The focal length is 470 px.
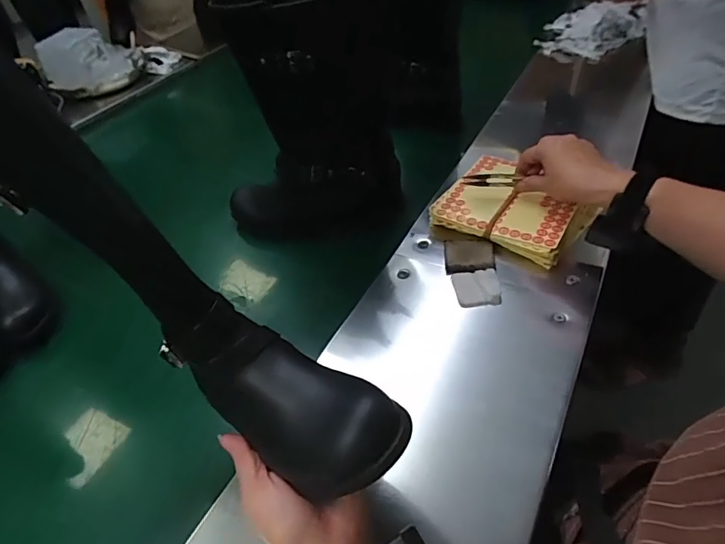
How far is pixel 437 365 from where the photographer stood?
34.89 inches

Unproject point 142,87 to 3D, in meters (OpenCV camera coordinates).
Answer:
(-0.560, -0.468, 1.197)

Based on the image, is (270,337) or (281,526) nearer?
(281,526)

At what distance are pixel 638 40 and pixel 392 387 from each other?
3.198ft

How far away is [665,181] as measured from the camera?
0.471m

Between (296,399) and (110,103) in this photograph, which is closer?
(296,399)

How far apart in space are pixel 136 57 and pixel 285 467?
1.245 m

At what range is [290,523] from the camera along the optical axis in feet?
1.011

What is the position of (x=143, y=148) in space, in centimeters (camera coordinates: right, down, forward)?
(-65.4, -36.7, 140.1)

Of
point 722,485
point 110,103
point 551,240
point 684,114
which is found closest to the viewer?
point 722,485

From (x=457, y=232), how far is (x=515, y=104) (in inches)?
29.06

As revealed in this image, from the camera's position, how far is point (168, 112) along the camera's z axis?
1327 mm

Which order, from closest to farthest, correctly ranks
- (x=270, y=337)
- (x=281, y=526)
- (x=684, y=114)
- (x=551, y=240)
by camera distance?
(x=281, y=526) → (x=270, y=337) → (x=551, y=240) → (x=684, y=114)

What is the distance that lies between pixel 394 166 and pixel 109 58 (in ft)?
3.009

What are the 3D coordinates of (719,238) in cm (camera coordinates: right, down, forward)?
(32.6, -3.1, 42.8)

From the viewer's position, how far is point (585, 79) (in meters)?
1.129

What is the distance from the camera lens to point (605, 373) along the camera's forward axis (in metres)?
1.289

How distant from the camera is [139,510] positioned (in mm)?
1048

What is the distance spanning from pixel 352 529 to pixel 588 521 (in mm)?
193

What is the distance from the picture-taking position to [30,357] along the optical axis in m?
0.600

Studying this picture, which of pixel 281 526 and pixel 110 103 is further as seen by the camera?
pixel 110 103

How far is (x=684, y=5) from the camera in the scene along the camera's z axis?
2.579 feet

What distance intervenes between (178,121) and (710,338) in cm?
154.8
